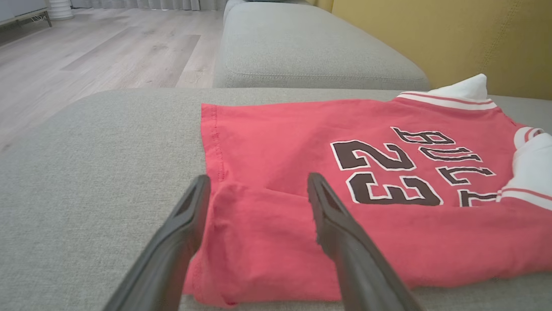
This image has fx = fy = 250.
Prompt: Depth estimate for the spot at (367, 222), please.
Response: approximately 18.9 cm

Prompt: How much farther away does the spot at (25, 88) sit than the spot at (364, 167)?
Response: approximately 89.5 cm

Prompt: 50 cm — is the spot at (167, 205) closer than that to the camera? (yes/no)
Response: yes

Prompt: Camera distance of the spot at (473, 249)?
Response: approximately 17.4 cm

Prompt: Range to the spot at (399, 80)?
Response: approximately 63.1 cm

